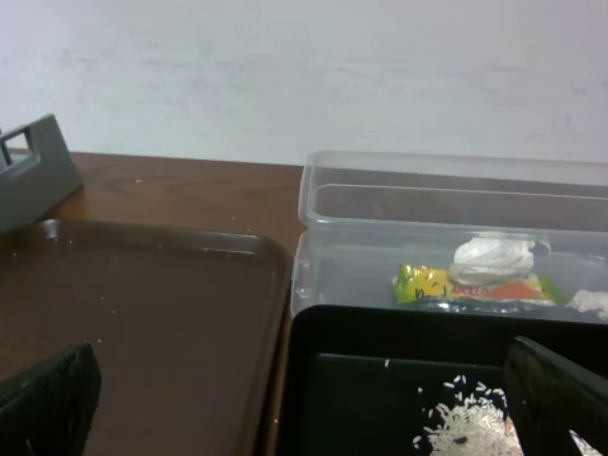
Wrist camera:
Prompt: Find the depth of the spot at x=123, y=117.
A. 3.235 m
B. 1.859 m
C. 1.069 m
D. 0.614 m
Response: D

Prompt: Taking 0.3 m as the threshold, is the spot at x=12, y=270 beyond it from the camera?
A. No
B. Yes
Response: B

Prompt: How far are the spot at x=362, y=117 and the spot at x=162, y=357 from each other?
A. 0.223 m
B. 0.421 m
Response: B

